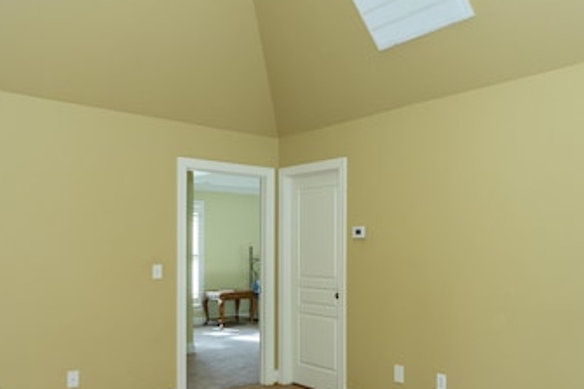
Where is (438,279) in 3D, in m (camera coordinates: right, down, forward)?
(1.09, 0.63, 3.74)

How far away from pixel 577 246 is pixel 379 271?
172cm

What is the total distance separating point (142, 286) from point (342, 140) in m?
2.11

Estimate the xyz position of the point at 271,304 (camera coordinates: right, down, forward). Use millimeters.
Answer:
(-191, 1096, 5208)

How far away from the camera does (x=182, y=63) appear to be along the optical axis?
14.4 ft

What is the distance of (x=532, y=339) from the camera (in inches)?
120

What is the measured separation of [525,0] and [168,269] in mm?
3425

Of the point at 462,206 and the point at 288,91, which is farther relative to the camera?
the point at 288,91

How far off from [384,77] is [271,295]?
241 cm

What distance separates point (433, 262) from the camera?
3798 mm

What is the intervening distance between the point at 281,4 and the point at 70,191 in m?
2.11

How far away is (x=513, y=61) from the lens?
10.7ft

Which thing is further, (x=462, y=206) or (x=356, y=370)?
(x=356, y=370)

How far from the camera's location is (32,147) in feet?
13.9

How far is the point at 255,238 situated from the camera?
1074cm

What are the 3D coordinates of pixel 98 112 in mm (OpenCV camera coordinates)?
(-1465, -605, 4531)

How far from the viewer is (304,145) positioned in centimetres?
514

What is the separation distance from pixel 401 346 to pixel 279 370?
5.44 feet

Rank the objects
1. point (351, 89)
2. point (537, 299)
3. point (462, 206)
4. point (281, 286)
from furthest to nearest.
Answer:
point (281, 286) > point (351, 89) > point (462, 206) > point (537, 299)

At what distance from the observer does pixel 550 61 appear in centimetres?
311

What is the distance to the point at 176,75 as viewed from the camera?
14.7ft

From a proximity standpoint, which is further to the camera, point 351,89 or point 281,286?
point 281,286

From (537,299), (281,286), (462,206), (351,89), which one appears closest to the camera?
(537,299)
